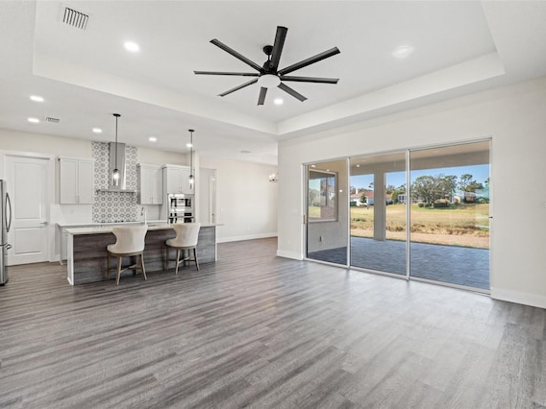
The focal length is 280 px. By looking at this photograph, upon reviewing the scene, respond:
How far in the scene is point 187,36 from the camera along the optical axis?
3156mm

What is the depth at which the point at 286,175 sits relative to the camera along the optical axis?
694 centimetres

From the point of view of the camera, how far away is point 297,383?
2.05m

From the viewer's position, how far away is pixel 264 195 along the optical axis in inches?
442

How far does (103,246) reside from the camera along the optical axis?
4840mm

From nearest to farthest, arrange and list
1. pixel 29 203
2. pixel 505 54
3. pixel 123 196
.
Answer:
pixel 505 54 < pixel 29 203 < pixel 123 196

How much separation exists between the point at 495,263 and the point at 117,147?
27.0 ft

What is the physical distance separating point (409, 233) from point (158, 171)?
6548 millimetres

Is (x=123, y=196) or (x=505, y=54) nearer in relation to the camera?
(x=505, y=54)

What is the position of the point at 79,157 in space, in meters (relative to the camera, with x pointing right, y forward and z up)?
(-4.67, 6.69, 1.12)

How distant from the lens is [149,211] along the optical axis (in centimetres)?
803

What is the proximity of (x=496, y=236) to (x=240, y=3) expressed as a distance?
4379 mm

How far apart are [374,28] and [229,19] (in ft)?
5.11

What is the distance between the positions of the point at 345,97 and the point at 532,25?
266 centimetres

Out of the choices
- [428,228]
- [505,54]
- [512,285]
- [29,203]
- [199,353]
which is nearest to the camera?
[199,353]

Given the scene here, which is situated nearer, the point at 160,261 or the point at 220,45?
the point at 220,45

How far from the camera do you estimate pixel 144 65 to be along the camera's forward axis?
379cm

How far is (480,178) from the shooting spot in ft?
14.2

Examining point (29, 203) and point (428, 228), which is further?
point (29, 203)

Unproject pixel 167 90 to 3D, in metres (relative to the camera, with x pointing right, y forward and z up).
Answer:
(-1.74, 4.62, 1.88)

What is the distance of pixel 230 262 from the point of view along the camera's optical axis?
6.29 m

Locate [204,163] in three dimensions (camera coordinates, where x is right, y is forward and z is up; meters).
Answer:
(-2.33, 9.47, 1.38)

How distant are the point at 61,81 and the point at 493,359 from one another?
18.4 ft
